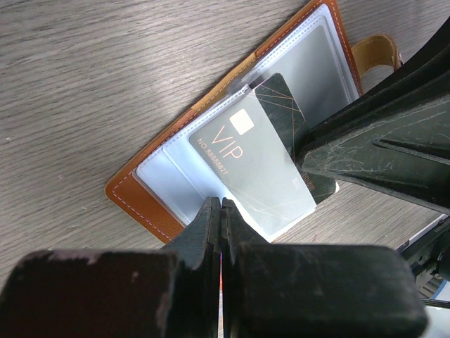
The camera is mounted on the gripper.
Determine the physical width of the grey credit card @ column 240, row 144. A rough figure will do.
Approx. 4 centimeters.
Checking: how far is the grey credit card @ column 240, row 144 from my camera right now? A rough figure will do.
Approx. 14 centimeters.
